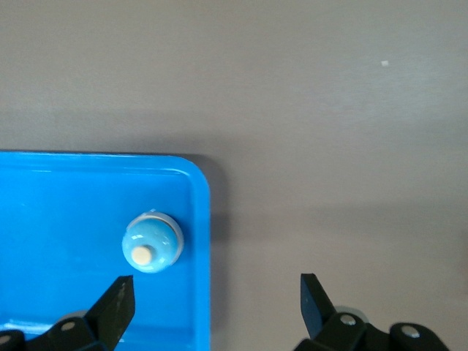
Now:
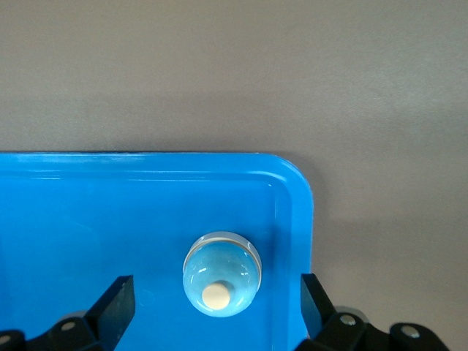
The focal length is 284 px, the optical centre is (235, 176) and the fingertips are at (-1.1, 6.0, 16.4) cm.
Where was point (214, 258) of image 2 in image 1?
[144, 229]
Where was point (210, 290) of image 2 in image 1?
[137, 251]
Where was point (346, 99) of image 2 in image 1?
[241, 118]
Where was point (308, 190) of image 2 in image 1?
[206, 183]
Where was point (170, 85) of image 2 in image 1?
[116, 104]
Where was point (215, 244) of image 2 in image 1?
[147, 220]
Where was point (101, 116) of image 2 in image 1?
[66, 126]
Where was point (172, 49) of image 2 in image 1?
[117, 77]
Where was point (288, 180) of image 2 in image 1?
[192, 175]
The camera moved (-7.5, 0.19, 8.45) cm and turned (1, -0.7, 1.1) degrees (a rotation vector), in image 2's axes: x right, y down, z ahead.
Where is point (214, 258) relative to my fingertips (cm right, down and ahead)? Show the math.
In image 1: (144, 229)
Lens distortion: small
Corrected for the turn = (144, 229) rotated by (-1, 0.7, -1.1) degrees = (149, 236)
Parallax in x = 149 - 214 = -65 px
Pixels from centre = 149 - 235 = -86 px
Depth = (focal length * move right - pixels from centre * move ahead) / parallax = (284 * (-7.5) - (-86) * 8.45) / (-65) = (-2130 - (-726.7)) / (-65) = -1403.3 / (-65) = 21.6 cm
Right of the camera = (x - centre x) * depth / focal length = (214 - 235) * 21.6 / 284 = -1.6 cm
Down from the camera = (y - centre y) * depth / focal length = (258 - 176) * 21.6 / 284 = 6.2 cm
Offset = (right, down, depth) - fingertips = (-1.6, 6.2, 21.6) - (-1.1, 6.0, 16.4) = (-0.5, 0.2, 5.2) cm
Between the fingers? no
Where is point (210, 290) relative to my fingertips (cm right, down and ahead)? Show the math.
In image 1: (137, 251)
Lens distortion: small
Corrected for the turn = (137, 251) rotated by (-1, 0.7, -1.1) degrees = (142, 258)
Parallax in x = 142 - 210 = -68 px
Pixels from centre = 142 - 235 = -93 px
Depth = (focal length * move right - pixels from centre * move ahead) / parallax = (284 * (-7.5) - (-93) * 8.45) / (-68) = (-2130 - (-785.85)) / (-68) = -1344.15 / (-68) = 19.8 cm
Right of the camera = (x - centre x) * depth / focal length = (210 - 235) * 19.8 / 284 = -1.7 cm
Down from the camera = (y - centre y) * depth / focal length = (290 - 176) * 19.8 / 284 = 7.9 cm
Offset = (right, down, depth) - fingertips = (-1.7, 7.9, 19.8) - (-1.1, 6.0, 16.4) = (-0.6, 1.9, 3.4) cm
Between the fingers? no
